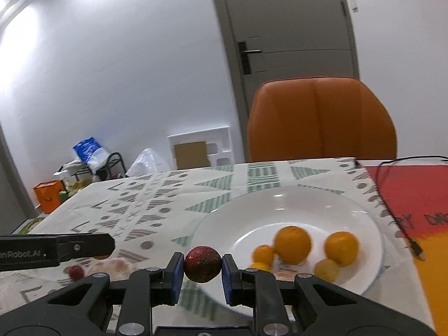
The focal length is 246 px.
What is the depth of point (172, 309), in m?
0.233
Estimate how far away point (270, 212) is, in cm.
31.4
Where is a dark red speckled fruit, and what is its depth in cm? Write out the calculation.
Position in the image: (202, 264)
Edges: (202, 246), (202, 283)
Size in pixels = 283 - 246 = 37 px
Actual size: about 2.1 cm
Depth = focal length * actual size / size in pixels = 246 * 2.1 / 37 = 14.0 cm
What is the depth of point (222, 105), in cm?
160.7
